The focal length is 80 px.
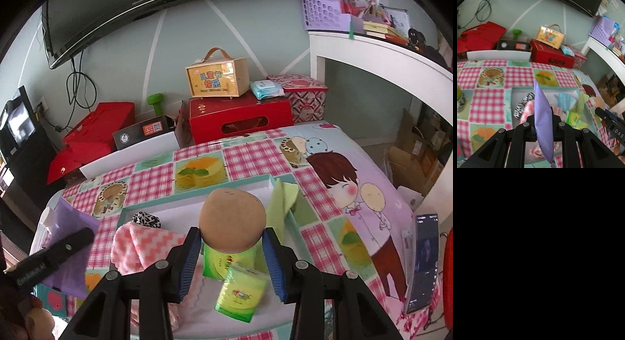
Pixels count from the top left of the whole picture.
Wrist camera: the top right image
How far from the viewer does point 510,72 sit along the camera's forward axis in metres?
0.326

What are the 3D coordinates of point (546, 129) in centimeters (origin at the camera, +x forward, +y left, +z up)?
(7.0, -0.5, -4.6)

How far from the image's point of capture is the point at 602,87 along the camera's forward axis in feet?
4.333

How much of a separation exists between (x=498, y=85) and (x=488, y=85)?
0.038 m

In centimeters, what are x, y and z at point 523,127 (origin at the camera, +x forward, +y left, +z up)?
(7.4, 1.9, -4.6)

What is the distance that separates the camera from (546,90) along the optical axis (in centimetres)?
30.4

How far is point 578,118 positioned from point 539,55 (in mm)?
418

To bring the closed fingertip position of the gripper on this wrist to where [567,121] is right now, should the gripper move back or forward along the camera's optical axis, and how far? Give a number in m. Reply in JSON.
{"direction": "forward", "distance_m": 0.092}

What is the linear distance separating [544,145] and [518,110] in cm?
13.6

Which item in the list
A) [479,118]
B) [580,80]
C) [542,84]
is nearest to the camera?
[479,118]

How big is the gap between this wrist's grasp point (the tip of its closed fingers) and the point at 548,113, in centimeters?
4.3

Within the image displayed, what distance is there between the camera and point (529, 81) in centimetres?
32.3

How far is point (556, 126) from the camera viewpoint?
81mm

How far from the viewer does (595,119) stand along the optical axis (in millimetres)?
291

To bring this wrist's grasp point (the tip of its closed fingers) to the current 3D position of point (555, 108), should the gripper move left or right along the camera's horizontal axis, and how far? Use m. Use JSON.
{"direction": "right", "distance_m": 0.041}

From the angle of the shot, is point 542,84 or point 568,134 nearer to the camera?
point 568,134

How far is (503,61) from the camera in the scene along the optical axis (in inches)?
14.00

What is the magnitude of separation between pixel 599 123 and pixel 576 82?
0.898ft

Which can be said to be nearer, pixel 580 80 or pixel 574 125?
pixel 574 125

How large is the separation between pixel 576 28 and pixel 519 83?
2.527 ft

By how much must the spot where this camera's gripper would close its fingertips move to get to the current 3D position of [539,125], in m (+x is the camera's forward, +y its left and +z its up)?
(-0.054, 0.004, 0.000)

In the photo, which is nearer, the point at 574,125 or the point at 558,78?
the point at 574,125

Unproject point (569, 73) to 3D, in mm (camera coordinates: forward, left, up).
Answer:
(474, -177, 70)

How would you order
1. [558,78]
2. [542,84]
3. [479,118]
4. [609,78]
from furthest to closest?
[609,78] > [558,78] > [542,84] > [479,118]

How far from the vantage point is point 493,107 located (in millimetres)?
207

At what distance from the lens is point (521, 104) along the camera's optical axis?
0.197 metres

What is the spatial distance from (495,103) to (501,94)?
0.131ft
